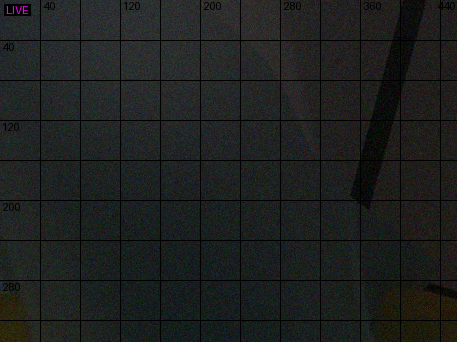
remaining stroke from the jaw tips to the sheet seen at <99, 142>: 0.8 inches
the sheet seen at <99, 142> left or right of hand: Left
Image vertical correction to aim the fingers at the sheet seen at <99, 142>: Up
